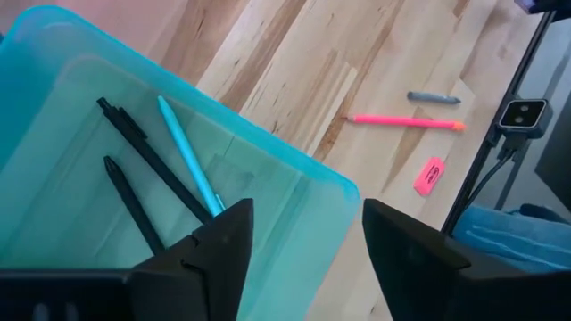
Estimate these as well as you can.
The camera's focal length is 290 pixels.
### In a coordinate system for this image where y increases upward, would the light blue pen at (211, 197) get a higher y value than the black pen at (118, 116)?
No.

### If a zoomed-in crop is centered on the black pen at (118, 116) and I want it on the light blue pen at (211, 197) instead, which way do I slide the crop, left or right?
Right.

### Suppose the black pen at (118, 116) leans over sideways onto the light blue pen at (211, 197). Which side of the black pen at (118, 116) should be propped, left or right, camera's view?
Right.

